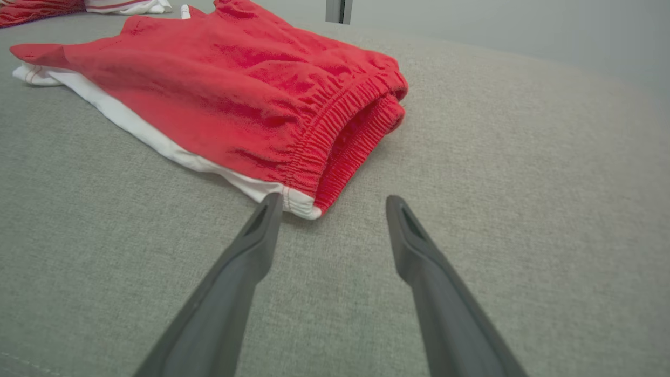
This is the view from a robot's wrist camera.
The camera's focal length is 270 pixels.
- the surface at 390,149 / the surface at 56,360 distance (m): 0.21
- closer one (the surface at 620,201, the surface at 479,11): surface at 620,201
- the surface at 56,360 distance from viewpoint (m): 0.11
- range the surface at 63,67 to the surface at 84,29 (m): 0.16
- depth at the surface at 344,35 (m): 0.33
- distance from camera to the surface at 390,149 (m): 0.19
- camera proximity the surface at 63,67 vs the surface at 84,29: surface at 63,67
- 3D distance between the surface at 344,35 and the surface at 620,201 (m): 0.32
